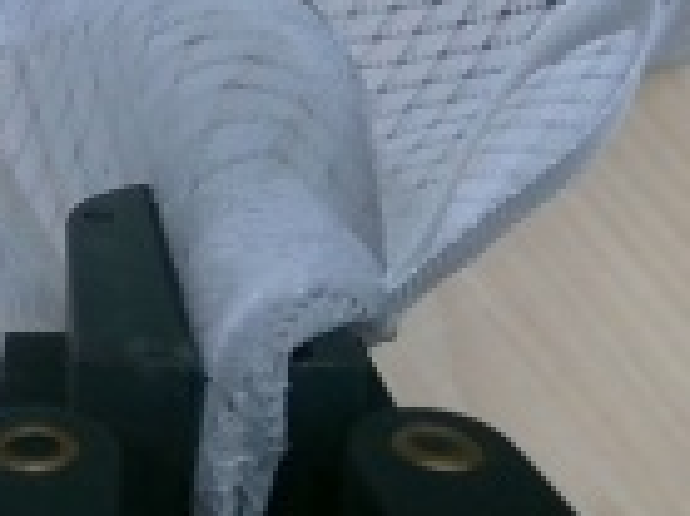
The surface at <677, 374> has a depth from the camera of 345 millimetres.
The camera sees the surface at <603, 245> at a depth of 341 millimetres.
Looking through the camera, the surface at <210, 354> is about 82 millimetres away.
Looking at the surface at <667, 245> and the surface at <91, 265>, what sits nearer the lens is the surface at <91, 265>.
